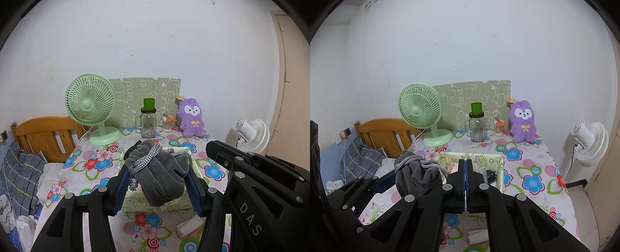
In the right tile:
Operator: What is the depth value of the box at (476, 158)? Use a full sentence.
Robot: The estimated depth of the box at (476, 158) from the camera is 0.346 metres.
Operator: From this vantage point, how far off is the floral table at (533, 167)? Use a full sentence.
Robot: The range from the camera to the floral table at (533, 167) is 0.380 metres.
Operator: Of the two, the surface at (551, 100) and the surface at (540, 206), which is closest to the camera? Use a full sentence.
Robot: Measured from the camera, the closer of the surface at (551, 100) and the surface at (540, 206) is the surface at (540, 206).
Operator: How far is the surface at (453, 201) from me, looking through this camera? Use a full sentence.
Robot: Along the camera's viewing axis, the surface at (453, 201) is 0.069 metres out.
Operator: what depth is the surface at (500, 134) at
Use a full sentence.
Robot: From the lens, the surface at (500, 134) is about 0.619 metres away.
